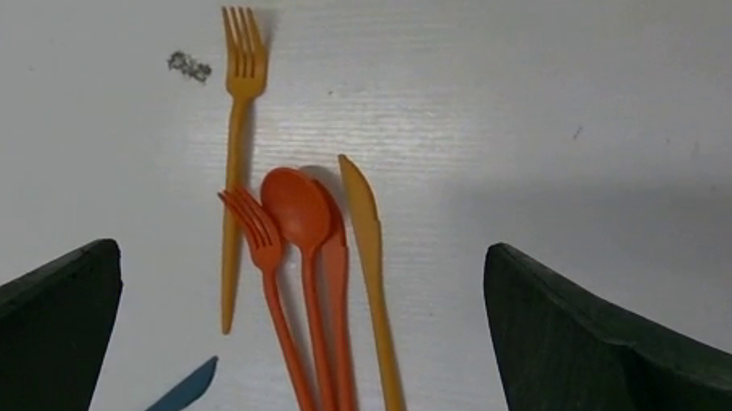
how far ahead of the gripper tips is the slim orange utensil near (247, 50) along its axis
Answer in inches.
Answer: 7.3 inches
If we only count the gripper's forward direction, how far is the orange spoon near (289, 195) from the fingertips, in inches?
Answer: 4.6 inches
The orange spoon near (289, 195) sits on which side of the fingers, left or right?
Answer: left
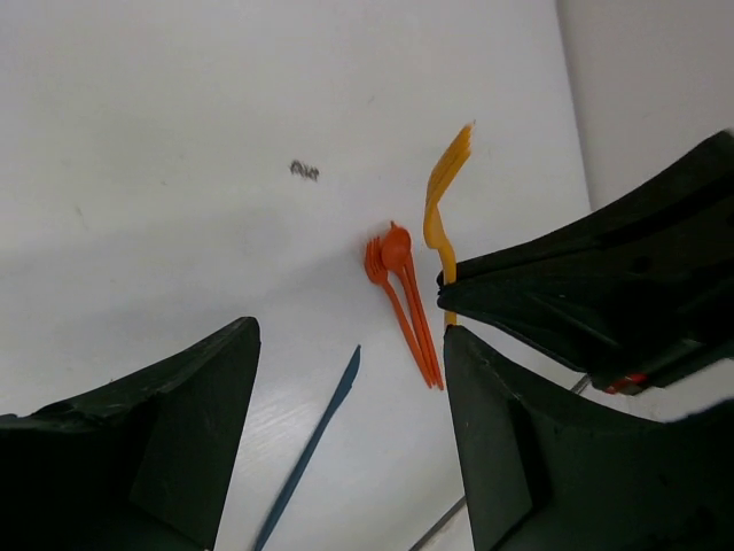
how far ahead of the gripper tips is the orange spoon near (396, 255) along its axis
Answer in inches.
Answer: 8.6 inches
The orange spoon near (396, 255) sits on which side of the fingers, left or right?
Answer: right
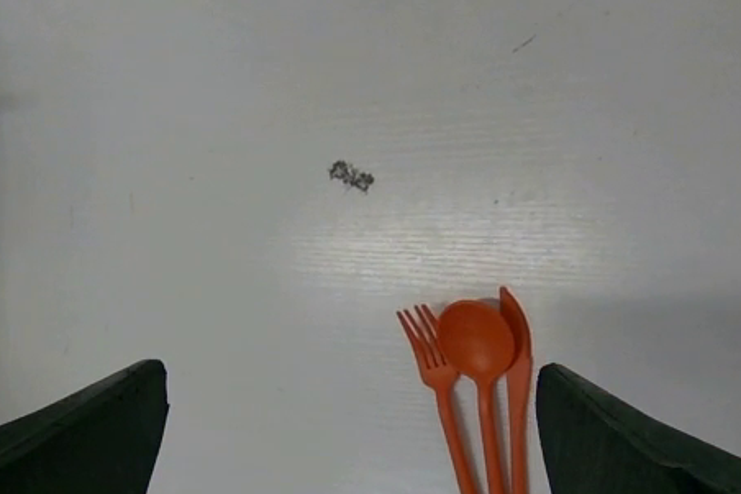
how far ahead of the gripper tips is the spoon near (477, 343) along its axis
Answer in inches.
Answer: 4.4 inches
The fork near (436, 373) sits on which side of the fingers, left or right?
Answer: right
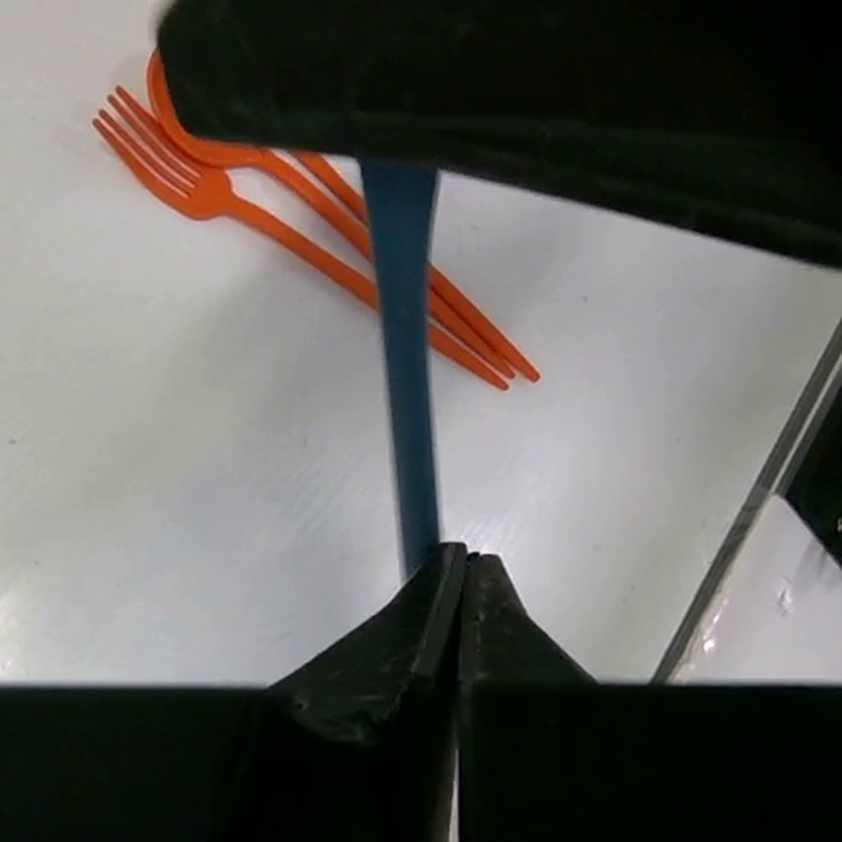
how far ahead of the gripper tips is the fork near (190, 188) along its axis
Answer in inches.
Answer: 6.7 inches
The fork near (190, 188) sits on which side of the fingers, left or right?
Answer: left
